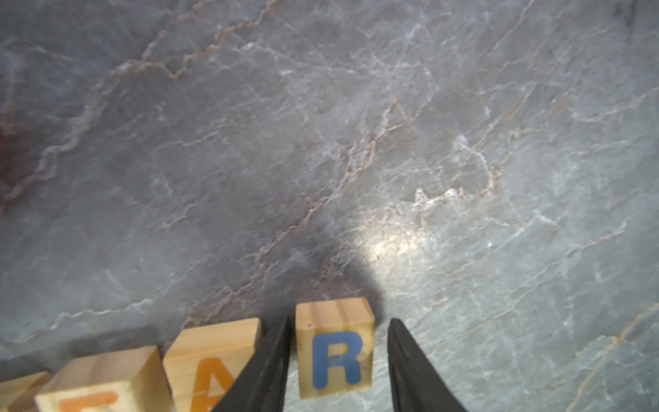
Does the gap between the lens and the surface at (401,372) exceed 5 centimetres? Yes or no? Yes
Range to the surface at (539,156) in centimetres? 10 centimetres
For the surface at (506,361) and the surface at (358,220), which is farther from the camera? The surface at (506,361)
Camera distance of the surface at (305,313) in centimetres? 9 centimetres
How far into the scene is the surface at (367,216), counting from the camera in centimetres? 9 centimetres
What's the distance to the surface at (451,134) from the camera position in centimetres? 9 centimetres
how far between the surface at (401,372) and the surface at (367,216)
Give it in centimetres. 5 centimetres
